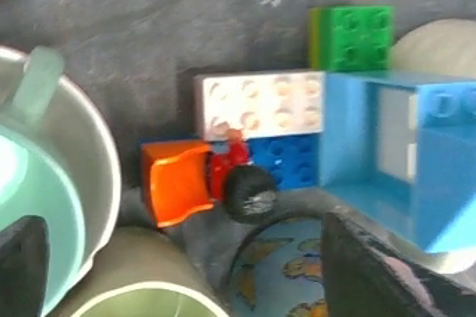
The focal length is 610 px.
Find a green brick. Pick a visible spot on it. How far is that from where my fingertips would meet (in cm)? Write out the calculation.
Where the fingertips would meet: at (181, 230), depth ≈ 14.9 cm
Green brick: at (351, 30), depth ≈ 29.4 cm
Ahead = object depth - fingertip depth = 29.4 - 14.9 = 14.5 cm
Right of the fingertips ≈ 8.1 cm
Down from the fingertips ≈ -7.9 cm
Straight-line distance = √(ahead² + right² + down²) = √(14.5² + 8.1² + (-7.9)²) = 18.4 cm
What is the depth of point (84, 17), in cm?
30.5
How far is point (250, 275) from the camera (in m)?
0.319
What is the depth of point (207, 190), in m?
0.297
